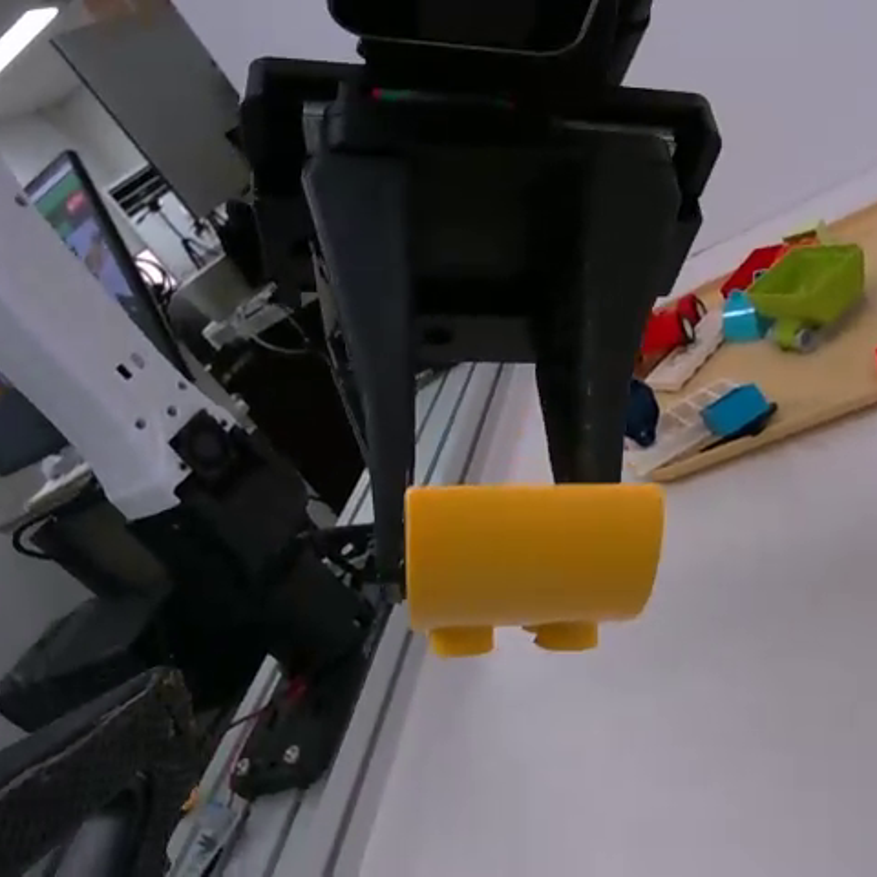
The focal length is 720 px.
Give the distance from the end effector fingertips to the block. In metres, please. Use a full sentence.
The separation between the fingertips and the block measures 0.023 m.
